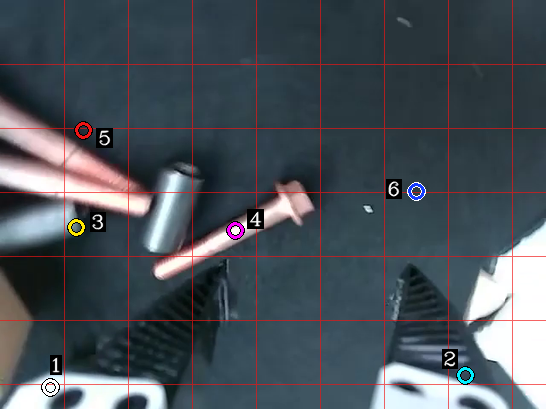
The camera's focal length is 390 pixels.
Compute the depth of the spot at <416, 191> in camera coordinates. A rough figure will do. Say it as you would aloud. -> one hundred ninety millimetres
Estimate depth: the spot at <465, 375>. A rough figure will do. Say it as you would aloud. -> seventy-nine millimetres
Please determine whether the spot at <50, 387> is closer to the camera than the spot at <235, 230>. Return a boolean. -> true
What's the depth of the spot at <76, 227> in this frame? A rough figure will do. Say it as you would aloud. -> one hundred fifty-six millimetres
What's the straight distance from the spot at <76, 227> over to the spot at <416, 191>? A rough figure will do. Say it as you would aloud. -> one hundred fifty-four millimetres
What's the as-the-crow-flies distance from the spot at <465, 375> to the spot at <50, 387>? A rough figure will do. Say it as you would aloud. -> eighty-two millimetres
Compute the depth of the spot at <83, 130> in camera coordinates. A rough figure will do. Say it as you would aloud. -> one hundred forty-three millimetres
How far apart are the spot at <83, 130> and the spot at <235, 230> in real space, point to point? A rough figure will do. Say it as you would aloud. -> seventy-four millimetres
